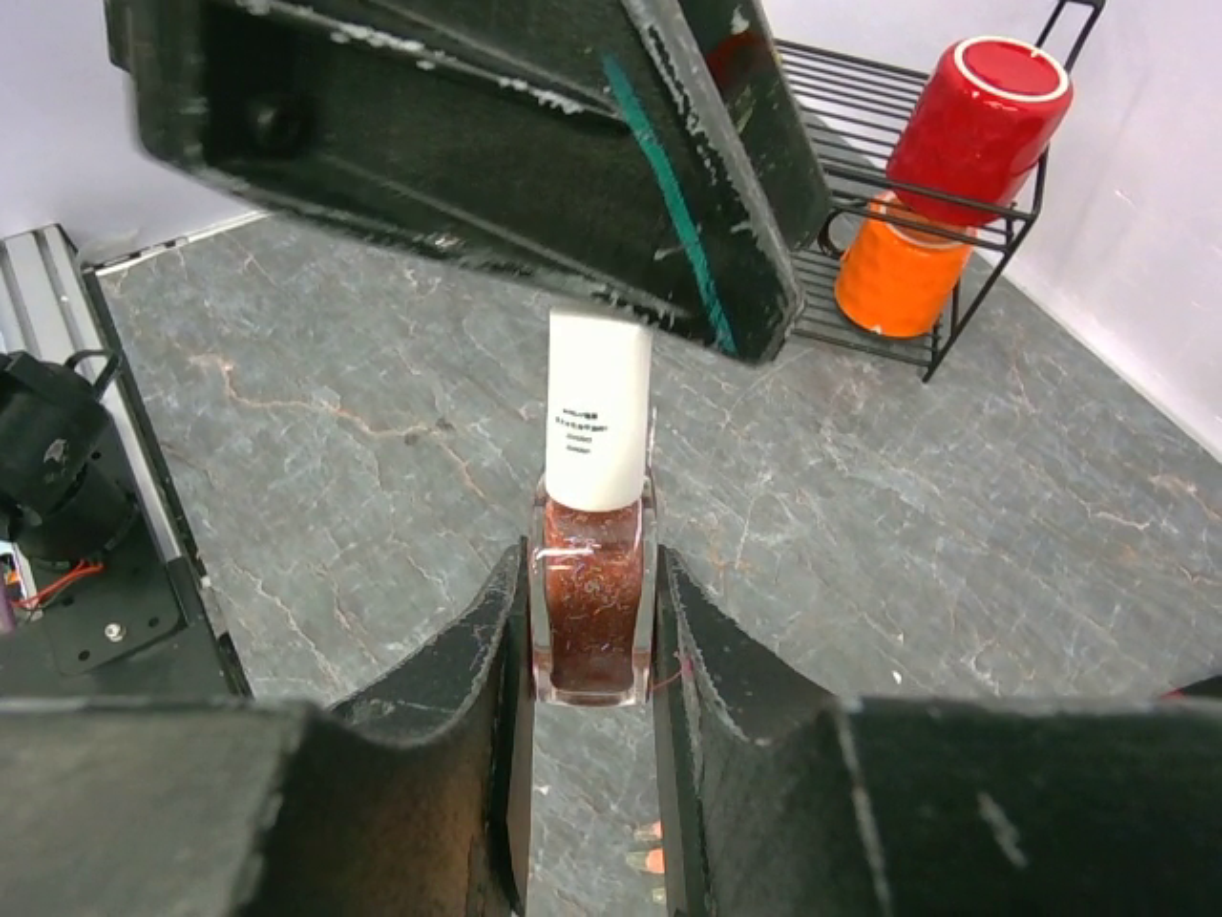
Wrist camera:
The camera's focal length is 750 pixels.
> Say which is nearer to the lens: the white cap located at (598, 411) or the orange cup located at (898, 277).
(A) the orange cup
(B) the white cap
(B) the white cap
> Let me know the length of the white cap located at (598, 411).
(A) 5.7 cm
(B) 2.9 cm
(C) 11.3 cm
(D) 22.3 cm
(B) 2.9 cm
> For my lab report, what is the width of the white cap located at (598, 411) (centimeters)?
1.5 cm
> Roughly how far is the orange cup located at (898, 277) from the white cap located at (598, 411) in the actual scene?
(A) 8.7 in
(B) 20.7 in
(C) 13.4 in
(B) 20.7 in
